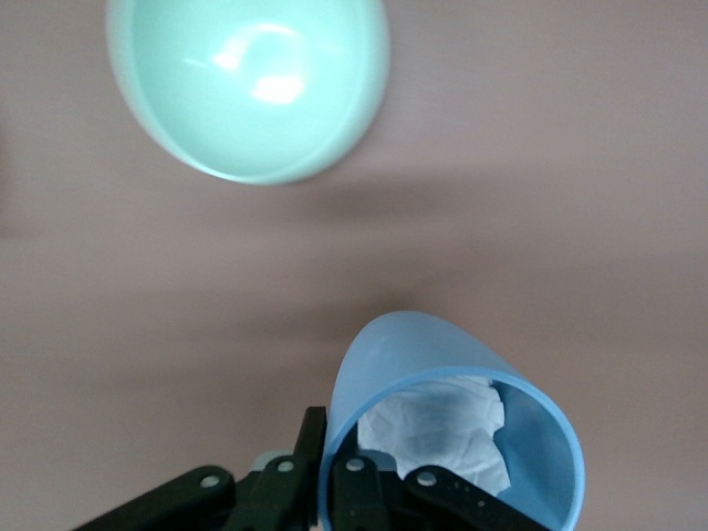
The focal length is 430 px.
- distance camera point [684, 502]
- approximately 0.372 meters
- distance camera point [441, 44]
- approximately 0.267 meters
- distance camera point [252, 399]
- approximately 0.339 meters
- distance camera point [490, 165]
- approximately 0.289 meters
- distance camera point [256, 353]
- approximately 0.328 meters
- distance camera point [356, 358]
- approximately 0.178 meters
